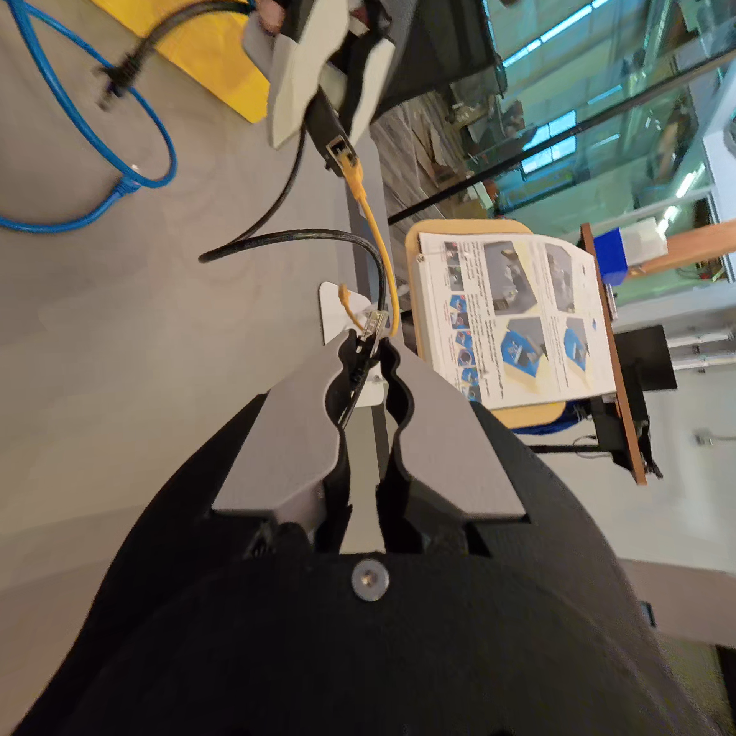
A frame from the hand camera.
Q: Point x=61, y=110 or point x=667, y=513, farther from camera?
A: point x=667, y=513
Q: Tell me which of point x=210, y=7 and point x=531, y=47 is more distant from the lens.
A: point x=531, y=47
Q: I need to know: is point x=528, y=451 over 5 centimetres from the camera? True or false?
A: true
